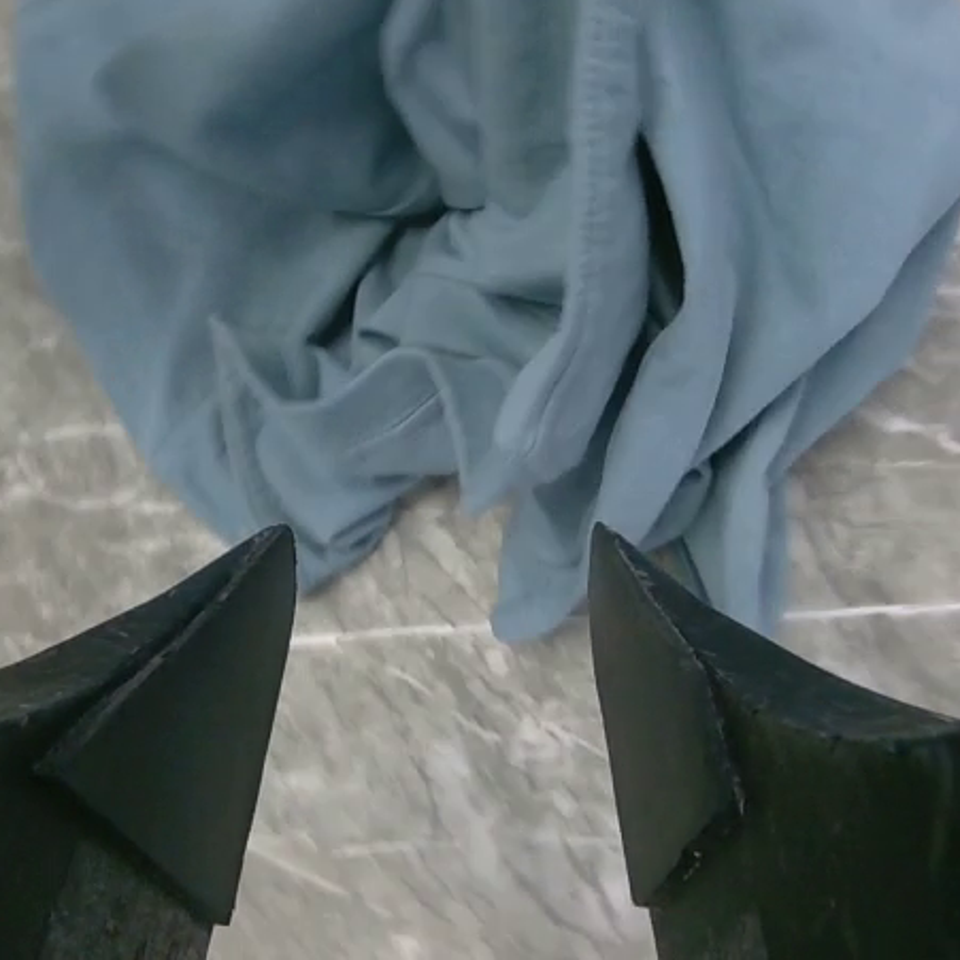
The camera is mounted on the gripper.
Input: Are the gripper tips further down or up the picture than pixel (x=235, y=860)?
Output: In the picture, the gripper tips appear further up.
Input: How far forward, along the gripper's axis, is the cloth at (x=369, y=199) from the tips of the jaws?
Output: It's 6.0 in.
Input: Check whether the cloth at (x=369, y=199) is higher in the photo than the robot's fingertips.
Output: Yes.
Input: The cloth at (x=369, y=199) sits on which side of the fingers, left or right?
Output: Left, that's it.
